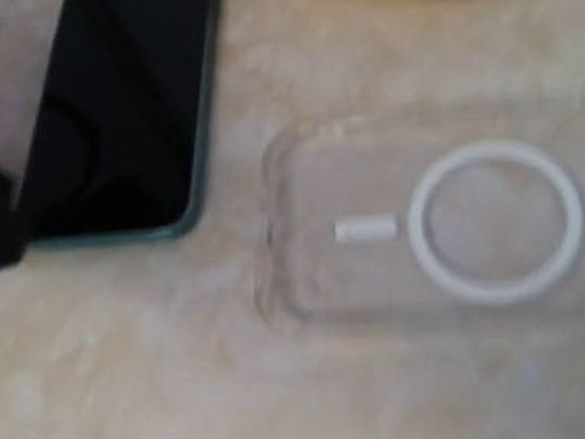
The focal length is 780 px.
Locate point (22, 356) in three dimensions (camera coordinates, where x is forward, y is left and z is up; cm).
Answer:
(26.7, 9.6, -4.9)

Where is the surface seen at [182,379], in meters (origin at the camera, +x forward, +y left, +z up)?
(0.250, 0.035, -0.052)

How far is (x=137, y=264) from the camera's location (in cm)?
27.3

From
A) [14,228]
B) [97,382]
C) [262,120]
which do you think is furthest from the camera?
[262,120]

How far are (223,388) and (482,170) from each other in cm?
11.1

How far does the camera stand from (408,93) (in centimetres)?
27.8

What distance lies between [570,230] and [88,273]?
0.542 ft

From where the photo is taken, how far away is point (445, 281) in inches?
9.62

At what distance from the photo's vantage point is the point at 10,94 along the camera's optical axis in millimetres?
327

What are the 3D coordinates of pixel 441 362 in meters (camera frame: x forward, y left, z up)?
(0.233, -0.045, -0.043)

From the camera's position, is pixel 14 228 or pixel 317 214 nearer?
pixel 14 228

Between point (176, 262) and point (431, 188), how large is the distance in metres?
0.091

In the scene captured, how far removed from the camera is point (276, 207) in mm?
270

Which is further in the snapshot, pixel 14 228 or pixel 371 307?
pixel 371 307

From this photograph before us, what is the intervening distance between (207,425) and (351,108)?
0.122 metres

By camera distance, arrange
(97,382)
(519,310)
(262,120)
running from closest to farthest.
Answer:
(519,310), (97,382), (262,120)

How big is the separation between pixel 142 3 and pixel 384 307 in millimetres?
166

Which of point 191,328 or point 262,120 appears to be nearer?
point 191,328

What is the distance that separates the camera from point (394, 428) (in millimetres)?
228

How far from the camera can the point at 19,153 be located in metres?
0.310

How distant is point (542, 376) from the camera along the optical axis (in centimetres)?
22.4

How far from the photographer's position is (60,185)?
286 millimetres

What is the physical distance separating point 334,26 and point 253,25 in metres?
0.033
